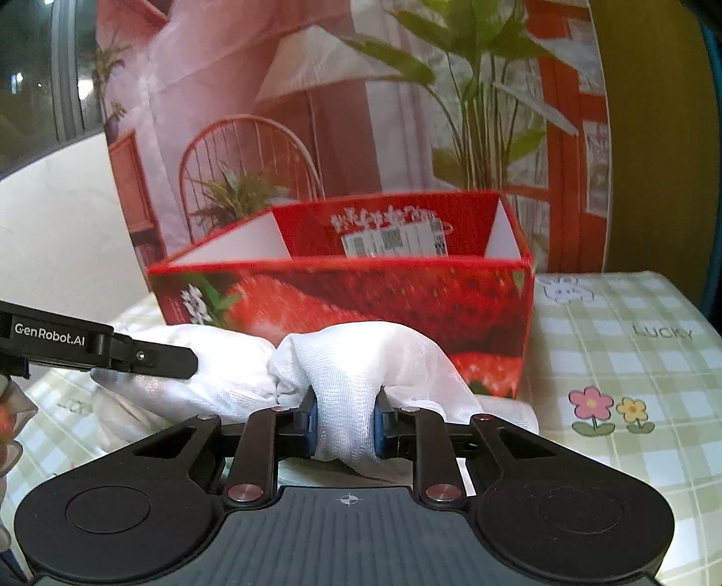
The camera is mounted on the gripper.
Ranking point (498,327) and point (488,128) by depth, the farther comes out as point (488,128).
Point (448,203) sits 36 cm from the camera.
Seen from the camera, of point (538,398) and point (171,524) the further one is point (538,398).
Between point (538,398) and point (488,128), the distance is 41 cm.
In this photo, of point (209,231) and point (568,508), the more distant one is point (209,231).
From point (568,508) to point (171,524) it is 7 cm.
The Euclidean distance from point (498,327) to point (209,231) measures 77 cm.
